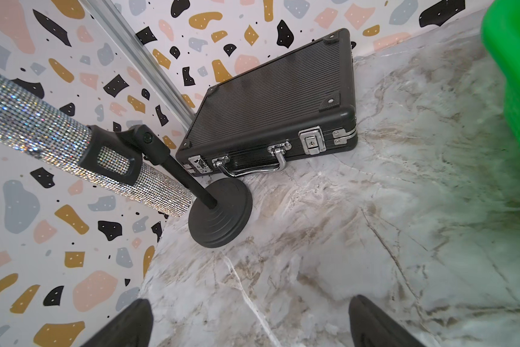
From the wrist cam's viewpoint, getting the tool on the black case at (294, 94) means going up.
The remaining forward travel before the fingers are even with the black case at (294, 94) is 26.0 centimetres.
